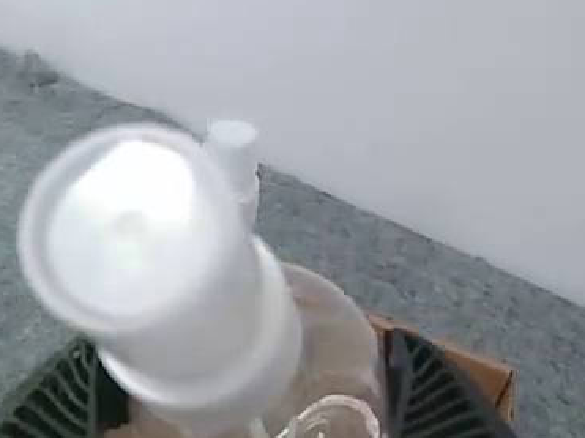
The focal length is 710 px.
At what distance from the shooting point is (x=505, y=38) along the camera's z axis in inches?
16.25

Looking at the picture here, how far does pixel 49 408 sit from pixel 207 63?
42.6cm

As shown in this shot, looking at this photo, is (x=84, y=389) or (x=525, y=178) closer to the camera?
(x=84, y=389)

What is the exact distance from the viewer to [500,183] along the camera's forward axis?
0.455m

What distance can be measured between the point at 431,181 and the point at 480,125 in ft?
0.179

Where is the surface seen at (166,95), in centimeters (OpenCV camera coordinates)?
(-9.6, -9.4, 53.5)

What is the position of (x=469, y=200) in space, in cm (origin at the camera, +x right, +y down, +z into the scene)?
(11.6, -1.2, 47.3)

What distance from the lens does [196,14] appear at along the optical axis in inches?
19.31

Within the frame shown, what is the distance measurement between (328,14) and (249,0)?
57 millimetres

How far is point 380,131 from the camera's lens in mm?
477

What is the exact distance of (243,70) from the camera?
1.625 ft

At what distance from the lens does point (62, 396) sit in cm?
10.5

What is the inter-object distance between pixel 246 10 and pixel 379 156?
0.439 feet

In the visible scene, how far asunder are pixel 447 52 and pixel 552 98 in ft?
0.217

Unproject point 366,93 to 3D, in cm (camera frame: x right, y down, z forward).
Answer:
(4.9, -8.3, 46.8)

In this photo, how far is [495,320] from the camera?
0.403m

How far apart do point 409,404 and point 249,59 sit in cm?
40.8

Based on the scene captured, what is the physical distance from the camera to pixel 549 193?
0.442 meters

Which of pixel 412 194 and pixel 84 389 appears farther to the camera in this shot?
pixel 412 194

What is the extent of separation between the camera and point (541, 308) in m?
0.412
